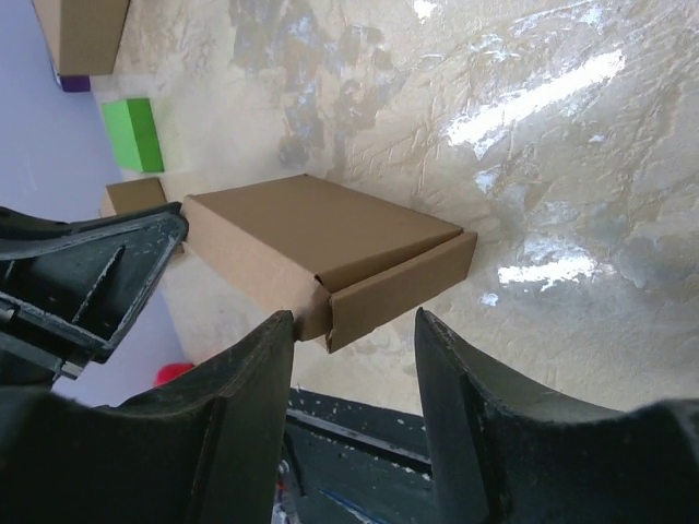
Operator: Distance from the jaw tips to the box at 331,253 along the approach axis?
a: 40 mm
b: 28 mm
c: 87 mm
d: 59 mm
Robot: b
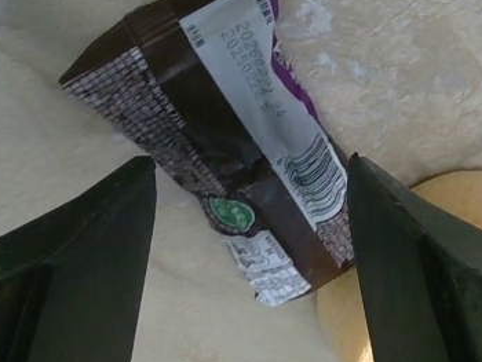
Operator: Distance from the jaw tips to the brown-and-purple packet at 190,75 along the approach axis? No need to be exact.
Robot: 9 mm
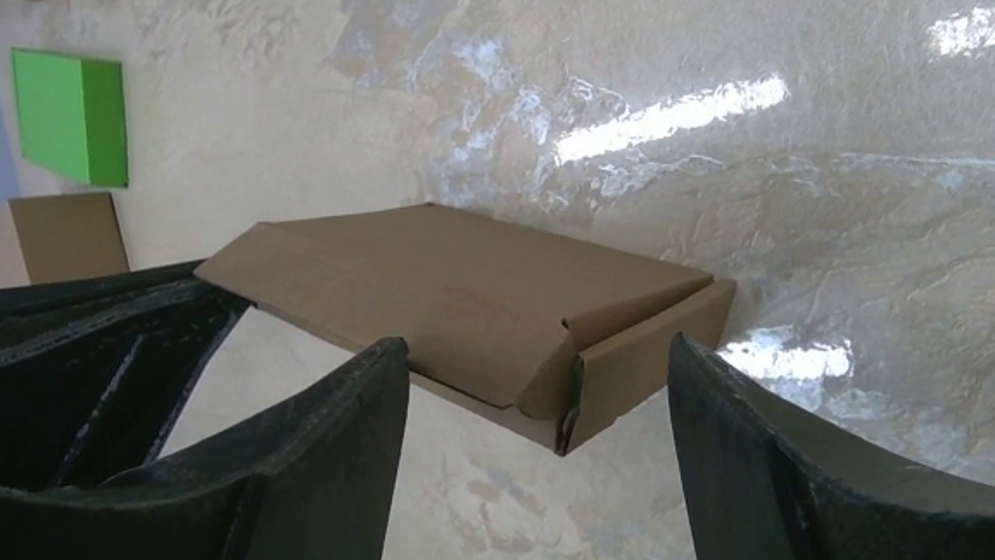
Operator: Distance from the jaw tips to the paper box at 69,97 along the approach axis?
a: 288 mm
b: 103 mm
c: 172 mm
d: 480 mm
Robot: a
